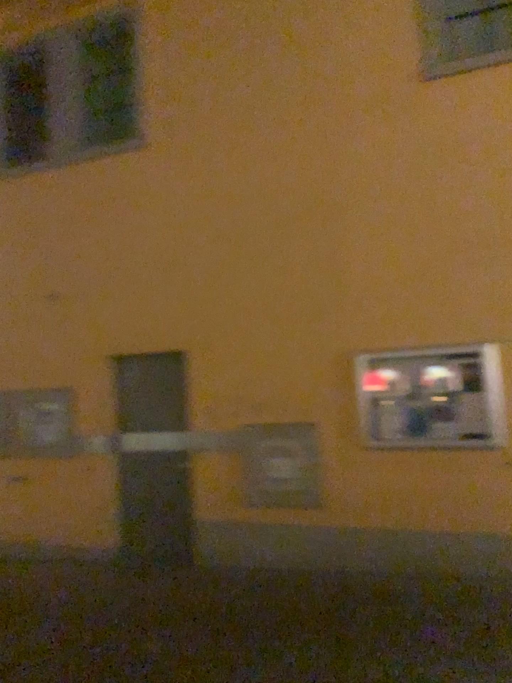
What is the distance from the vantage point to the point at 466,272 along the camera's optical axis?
15.1 ft

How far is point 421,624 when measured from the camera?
369 centimetres

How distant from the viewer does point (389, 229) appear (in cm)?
485

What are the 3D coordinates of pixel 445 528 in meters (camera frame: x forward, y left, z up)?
(4.53, -1.50, -1.52)

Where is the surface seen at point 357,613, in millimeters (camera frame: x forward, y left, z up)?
(3941, -700, -1908)

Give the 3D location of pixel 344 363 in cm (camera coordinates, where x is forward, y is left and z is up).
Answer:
(491, -76, -24)

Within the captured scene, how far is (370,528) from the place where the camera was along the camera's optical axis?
15.6ft

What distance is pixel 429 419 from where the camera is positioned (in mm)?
4629

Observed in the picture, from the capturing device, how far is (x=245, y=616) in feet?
13.4

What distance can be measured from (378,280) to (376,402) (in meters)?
1.03

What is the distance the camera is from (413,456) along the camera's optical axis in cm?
466

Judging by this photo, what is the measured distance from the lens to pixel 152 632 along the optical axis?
3928 millimetres

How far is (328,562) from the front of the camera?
4.86 metres

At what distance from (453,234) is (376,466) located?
1.99 meters

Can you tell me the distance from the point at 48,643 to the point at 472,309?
3.91m

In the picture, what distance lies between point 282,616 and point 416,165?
3.65 meters
